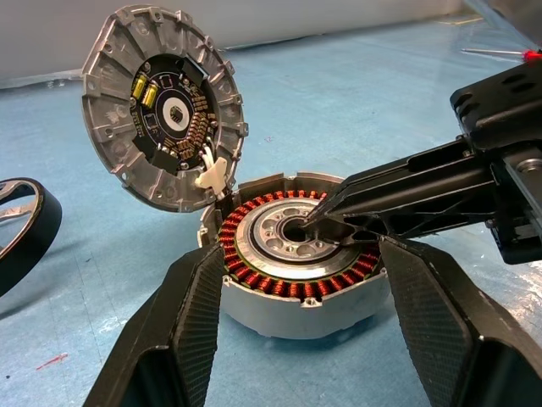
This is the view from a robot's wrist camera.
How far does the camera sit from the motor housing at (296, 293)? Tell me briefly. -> The z-distance from the camera to the motor housing at (296, 293) is 0.125 m.
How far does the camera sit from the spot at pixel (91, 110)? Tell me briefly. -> The z-distance from the camera to the spot at pixel (91, 110) is 0.114 m.
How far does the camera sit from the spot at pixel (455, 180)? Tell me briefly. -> The z-distance from the camera to the spot at pixel (455, 180) is 0.108 m.
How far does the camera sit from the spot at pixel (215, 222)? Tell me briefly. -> The z-distance from the camera to the spot at pixel (215, 222) is 0.163 m.
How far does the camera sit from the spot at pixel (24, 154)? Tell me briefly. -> The z-distance from the camera to the spot at pixel (24, 154) is 0.280 m.
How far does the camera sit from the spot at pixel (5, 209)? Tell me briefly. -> The z-distance from the camera to the spot at pixel (5, 209) is 0.181 m.
